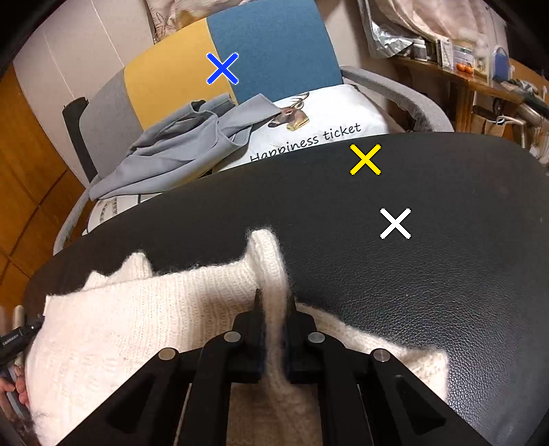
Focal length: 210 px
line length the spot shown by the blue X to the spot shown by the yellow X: 634 millimetres
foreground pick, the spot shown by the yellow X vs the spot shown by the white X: the spot shown by the white X
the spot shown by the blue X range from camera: 508 millimetres
